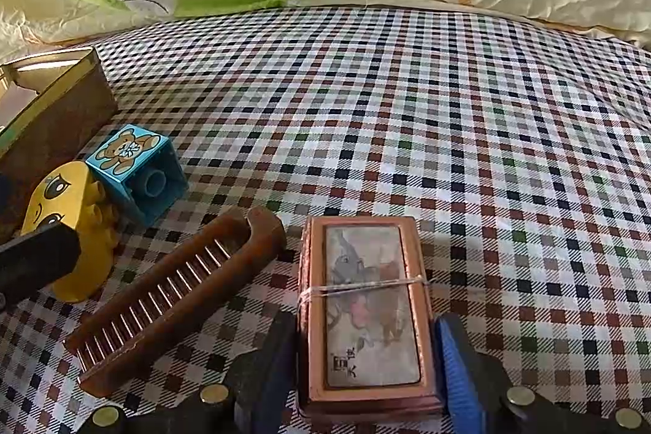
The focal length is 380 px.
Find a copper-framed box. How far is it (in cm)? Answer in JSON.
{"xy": [321, 399], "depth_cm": 9.5}
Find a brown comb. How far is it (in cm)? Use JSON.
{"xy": [198, 277], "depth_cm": 12.5}
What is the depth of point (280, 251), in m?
0.145
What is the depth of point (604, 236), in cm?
15.2
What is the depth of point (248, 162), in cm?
18.2
